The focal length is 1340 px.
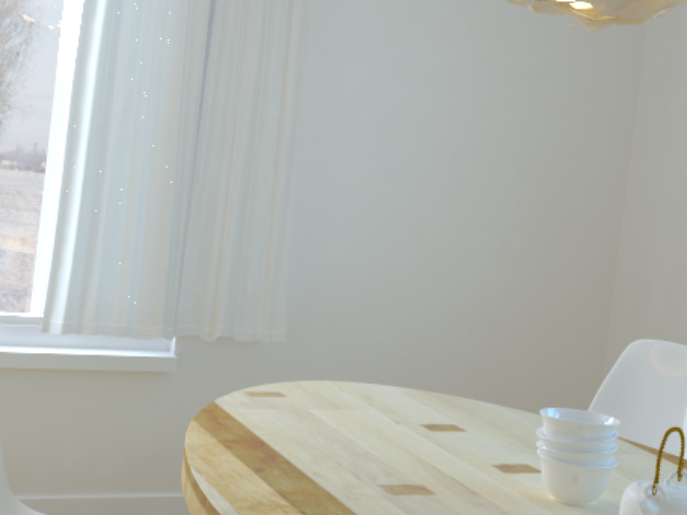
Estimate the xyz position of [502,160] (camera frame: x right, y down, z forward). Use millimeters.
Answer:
(580, -354, 4855)

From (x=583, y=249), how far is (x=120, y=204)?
5.91ft

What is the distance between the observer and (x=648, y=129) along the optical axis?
16.3ft

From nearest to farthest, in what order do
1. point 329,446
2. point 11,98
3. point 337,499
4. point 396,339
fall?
point 337,499 < point 329,446 < point 11,98 < point 396,339

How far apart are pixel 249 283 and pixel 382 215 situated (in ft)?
1.83

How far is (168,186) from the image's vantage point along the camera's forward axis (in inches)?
168

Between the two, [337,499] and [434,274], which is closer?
[337,499]

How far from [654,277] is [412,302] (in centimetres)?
91

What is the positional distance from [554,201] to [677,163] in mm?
477

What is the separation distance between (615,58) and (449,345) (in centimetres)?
126

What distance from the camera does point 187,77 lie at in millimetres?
4274

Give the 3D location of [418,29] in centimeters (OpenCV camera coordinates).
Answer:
(26, -80, 465)

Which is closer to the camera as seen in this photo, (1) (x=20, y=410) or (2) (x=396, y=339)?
(1) (x=20, y=410)

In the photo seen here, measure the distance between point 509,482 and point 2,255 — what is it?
2.28m

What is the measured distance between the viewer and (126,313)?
4.26 meters

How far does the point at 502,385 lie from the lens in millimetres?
4981

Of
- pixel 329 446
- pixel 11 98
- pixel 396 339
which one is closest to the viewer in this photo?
pixel 329 446

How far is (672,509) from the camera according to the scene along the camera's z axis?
84.4 inches

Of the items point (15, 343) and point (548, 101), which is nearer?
point (15, 343)

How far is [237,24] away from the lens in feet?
14.2

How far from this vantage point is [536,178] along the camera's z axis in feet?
16.1

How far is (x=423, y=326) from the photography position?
482 centimetres

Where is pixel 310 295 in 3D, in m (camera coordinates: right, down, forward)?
(-0.11, 0.13, 4.64)
